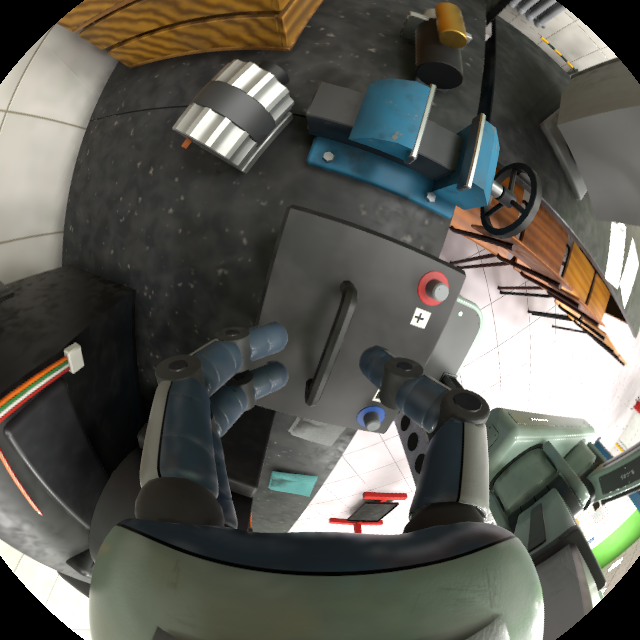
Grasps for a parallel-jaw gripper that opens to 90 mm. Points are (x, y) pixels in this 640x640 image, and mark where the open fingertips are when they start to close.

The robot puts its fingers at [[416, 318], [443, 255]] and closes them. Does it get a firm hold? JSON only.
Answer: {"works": true}

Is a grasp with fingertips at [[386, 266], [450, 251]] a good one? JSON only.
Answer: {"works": false, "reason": "misses"}

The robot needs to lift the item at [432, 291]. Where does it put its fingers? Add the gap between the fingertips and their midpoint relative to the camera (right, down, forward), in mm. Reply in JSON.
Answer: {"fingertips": [[424, 308], [442, 268]], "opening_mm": 39, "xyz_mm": [100, -27, 193]}

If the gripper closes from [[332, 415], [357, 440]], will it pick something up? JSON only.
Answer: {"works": false, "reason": "misses"}

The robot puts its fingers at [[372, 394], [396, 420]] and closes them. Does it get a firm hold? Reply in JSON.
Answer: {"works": false, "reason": "misses"}

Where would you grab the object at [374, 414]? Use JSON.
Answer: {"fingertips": [[364, 433], [378, 399]]}

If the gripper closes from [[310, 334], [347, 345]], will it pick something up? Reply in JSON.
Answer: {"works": true}

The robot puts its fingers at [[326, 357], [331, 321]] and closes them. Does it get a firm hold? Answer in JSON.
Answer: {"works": false, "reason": "too_narrow"}

